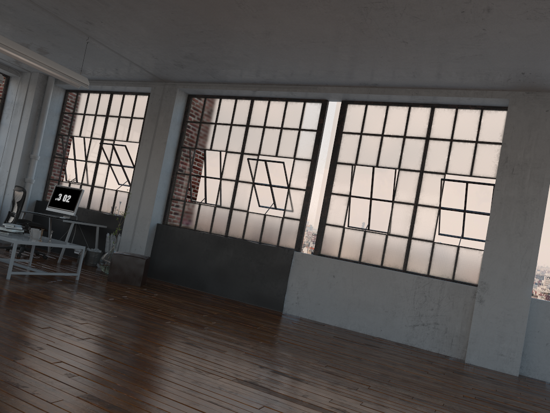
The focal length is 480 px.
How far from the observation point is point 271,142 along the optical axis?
7.39 meters

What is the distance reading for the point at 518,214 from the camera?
550cm

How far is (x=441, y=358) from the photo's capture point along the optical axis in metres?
5.54

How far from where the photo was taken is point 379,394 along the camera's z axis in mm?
3553

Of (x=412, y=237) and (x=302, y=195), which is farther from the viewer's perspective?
(x=302, y=195)

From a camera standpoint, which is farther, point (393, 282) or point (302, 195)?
point (302, 195)

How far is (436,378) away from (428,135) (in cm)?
327

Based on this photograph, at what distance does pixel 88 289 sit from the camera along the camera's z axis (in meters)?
5.69

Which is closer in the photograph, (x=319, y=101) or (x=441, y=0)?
(x=441, y=0)

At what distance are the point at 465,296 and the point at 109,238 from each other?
19.2 ft

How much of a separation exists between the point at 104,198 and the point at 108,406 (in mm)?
6891

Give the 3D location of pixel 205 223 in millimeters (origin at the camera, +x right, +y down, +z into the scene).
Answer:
(-1120, 68, 7728)

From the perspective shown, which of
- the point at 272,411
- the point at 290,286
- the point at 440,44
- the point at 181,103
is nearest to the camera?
the point at 272,411

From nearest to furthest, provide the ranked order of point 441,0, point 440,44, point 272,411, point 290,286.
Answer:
1. point 272,411
2. point 441,0
3. point 440,44
4. point 290,286

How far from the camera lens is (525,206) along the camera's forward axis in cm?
548

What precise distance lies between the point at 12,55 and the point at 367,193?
4.80 metres

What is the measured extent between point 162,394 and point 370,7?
12.3 ft

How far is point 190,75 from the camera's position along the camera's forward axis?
7.42 m

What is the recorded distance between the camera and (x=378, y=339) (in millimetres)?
6062

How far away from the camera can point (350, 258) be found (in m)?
6.62

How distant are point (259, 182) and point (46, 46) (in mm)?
3882

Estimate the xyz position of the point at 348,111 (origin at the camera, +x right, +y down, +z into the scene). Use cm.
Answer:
(106, -157, 690)

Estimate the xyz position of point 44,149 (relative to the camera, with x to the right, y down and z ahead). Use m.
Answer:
(-4.50, -1.38, 9.29)
